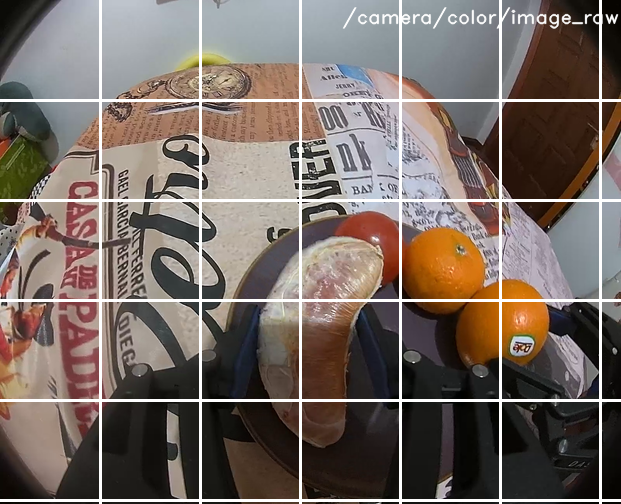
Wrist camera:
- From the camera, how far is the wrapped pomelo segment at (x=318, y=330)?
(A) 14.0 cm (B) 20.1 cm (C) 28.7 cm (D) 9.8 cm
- D
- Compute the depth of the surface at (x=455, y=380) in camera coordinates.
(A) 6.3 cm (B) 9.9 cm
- A
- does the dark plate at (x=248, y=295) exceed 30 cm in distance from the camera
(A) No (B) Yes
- A
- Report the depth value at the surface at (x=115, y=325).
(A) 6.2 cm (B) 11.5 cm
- B
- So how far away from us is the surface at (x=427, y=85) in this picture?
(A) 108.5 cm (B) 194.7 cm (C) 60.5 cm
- A
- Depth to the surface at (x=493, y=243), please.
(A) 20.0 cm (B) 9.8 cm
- A
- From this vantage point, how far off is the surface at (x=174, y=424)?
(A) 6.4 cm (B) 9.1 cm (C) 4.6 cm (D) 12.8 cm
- B
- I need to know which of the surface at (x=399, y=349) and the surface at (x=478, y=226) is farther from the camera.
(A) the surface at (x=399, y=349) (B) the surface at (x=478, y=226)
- B
